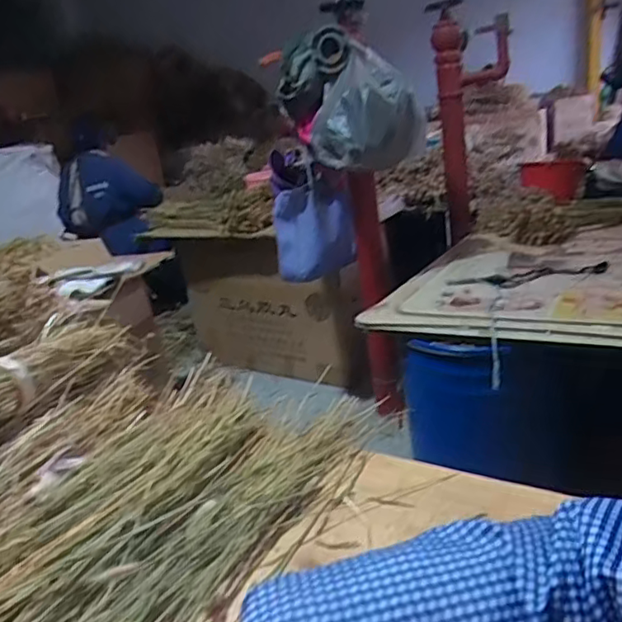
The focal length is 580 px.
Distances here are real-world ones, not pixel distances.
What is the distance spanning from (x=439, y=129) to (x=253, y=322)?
1.036m

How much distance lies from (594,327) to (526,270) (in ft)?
1.265

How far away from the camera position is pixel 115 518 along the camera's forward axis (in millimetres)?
587

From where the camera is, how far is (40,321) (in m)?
0.856

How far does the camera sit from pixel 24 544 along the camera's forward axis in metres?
0.546

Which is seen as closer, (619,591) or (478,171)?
(619,591)

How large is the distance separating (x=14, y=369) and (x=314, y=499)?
406 millimetres

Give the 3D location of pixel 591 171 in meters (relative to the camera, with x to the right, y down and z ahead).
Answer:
(1.073, -0.534, 2.225)

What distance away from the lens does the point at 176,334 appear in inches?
105.86

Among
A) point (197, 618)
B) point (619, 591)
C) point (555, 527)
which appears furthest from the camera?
point (197, 618)

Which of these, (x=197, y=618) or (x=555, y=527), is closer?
(x=555, y=527)

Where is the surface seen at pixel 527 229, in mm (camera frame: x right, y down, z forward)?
(624, -234, 1677)

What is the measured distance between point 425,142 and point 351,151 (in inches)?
42.46

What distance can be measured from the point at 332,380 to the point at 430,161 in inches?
40.04

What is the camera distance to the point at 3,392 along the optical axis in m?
0.699

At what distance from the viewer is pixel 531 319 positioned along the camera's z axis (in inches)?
44.37

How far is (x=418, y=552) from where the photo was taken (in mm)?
357

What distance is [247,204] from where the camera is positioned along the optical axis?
6.614ft

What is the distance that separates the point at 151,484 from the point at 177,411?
0.149 metres

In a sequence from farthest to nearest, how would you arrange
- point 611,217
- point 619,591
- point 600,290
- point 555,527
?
point 611,217 > point 600,290 > point 555,527 > point 619,591

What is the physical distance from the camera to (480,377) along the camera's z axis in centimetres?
111.9

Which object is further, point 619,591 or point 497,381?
point 497,381

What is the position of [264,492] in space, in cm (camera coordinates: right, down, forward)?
(-4.8, 18.8, 60.1)
